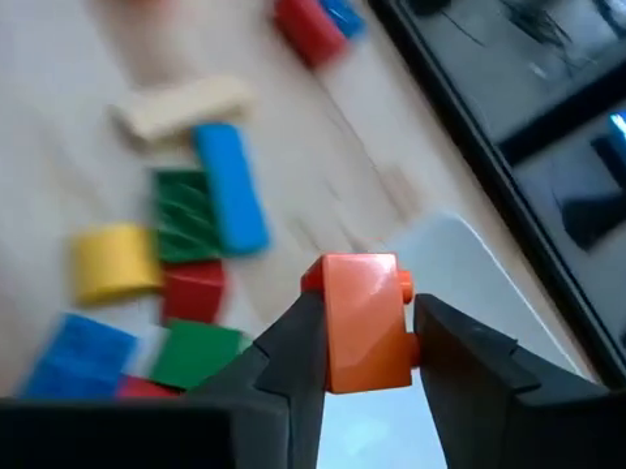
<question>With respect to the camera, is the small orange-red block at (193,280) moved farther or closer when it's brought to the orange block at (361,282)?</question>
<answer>closer</answer>
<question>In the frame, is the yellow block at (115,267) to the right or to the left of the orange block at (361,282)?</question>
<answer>left</answer>
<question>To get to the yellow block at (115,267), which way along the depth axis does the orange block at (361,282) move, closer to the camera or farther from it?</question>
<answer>farther</answer>
